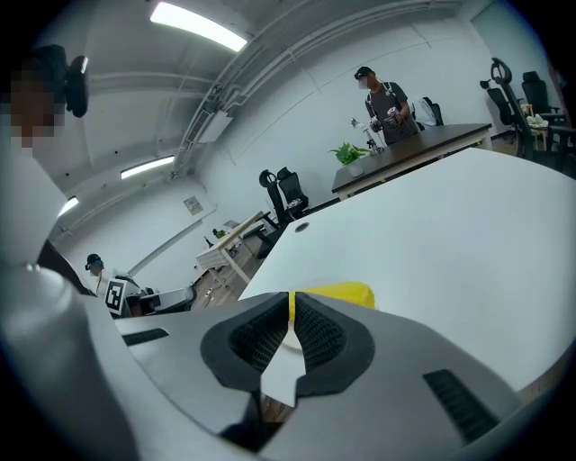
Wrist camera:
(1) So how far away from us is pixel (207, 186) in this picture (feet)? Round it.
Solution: 14
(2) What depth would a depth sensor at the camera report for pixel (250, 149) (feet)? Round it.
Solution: 10
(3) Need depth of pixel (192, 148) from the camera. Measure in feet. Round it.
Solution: 9
